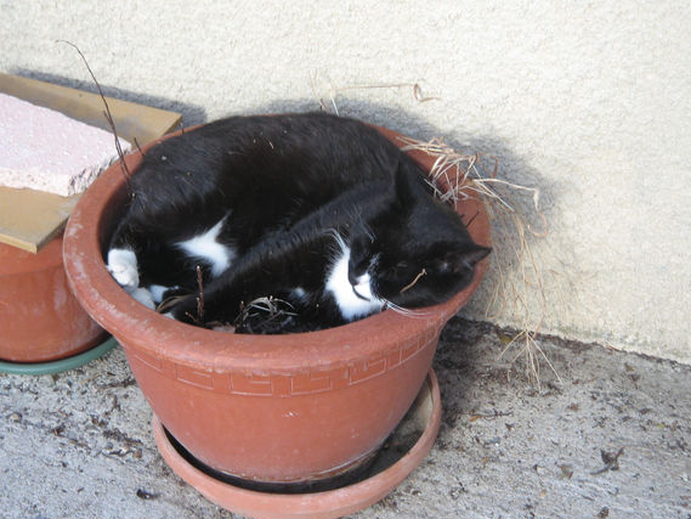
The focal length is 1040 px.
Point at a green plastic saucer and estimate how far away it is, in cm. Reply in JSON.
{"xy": [18, 366], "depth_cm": 122.3}
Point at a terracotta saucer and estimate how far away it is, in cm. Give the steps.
Position in the image: (319, 501)
Edges: (203, 494), (429, 450)
Size in pixels = sqrt((429 - 203)^2 + (494 - 450)^2) = 230 px
Real size ≈ 23.6 cm
Depth = focal length * real size / size in pixels = 1040 * 23.6 / 230 = 106.7 cm
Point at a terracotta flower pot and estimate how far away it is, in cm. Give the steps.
Position in the image: (261, 374)
Edges: (75, 294), (403, 411)
Size in pixels = sqrt((403 - 75)^2 + (411 - 294)^2) = 348 px
Real size ≈ 32.1 cm
Depth = focal length * real size / size in pixels = 1040 * 32.1 / 348 = 95.9 cm
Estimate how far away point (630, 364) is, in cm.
125.2
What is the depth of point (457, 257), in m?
0.924
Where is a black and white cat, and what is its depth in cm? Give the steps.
Position in the image: (289, 223)
Edges: (125, 215), (486, 248)
Size in pixels = sqrt((486 - 125)^2 + (248 - 215)^2) = 363 px
Real size ≈ 37.1 cm
Depth = focal length * real size / size in pixels = 1040 * 37.1 / 363 = 106.3 cm
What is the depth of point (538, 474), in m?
1.128
